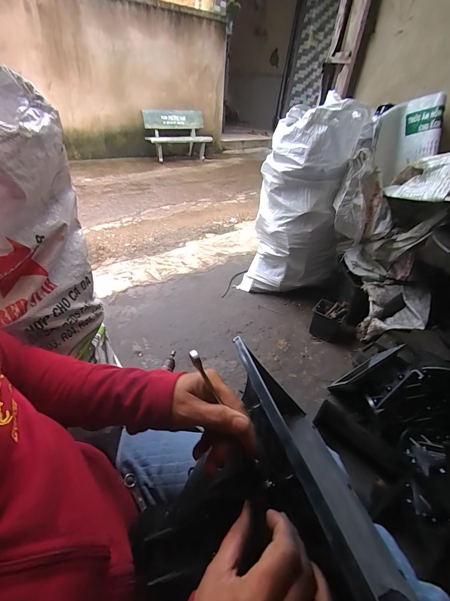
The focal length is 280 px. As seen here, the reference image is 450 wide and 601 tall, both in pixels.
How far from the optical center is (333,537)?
0.577ft

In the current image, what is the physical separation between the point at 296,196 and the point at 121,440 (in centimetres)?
116.8

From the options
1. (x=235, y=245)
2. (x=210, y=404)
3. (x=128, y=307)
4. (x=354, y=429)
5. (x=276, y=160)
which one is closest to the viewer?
(x=210, y=404)

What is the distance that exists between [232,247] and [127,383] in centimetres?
183.8

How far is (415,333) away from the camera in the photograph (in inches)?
43.37

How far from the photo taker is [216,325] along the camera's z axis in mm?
1324

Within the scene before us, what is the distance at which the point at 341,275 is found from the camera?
141.8 centimetres

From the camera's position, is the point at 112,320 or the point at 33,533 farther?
the point at 112,320

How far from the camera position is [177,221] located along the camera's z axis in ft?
9.250

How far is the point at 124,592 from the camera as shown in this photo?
0.227 m

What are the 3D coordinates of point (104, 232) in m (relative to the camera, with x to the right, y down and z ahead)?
(-1.037, -0.580, 2.428)

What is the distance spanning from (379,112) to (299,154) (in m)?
0.702

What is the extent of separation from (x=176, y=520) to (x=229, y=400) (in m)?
0.168

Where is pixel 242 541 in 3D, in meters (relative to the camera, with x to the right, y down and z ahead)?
(0.015, 0.207, 0.243)

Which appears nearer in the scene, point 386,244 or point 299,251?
point 386,244

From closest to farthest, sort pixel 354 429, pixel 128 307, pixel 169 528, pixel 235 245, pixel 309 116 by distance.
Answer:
pixel 169 528
pixel 354 429
pixel 309 116
pixel 128 307
pixel 235 245

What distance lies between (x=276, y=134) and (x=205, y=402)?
1471 millimetres

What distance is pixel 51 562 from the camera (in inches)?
6.87

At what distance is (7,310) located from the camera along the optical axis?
0.427m

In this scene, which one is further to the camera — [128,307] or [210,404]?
[128,307]

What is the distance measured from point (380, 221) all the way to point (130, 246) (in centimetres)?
174.4

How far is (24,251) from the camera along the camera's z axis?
0.432 m

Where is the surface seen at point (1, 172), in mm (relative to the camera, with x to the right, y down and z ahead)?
(-270, -155, 340)
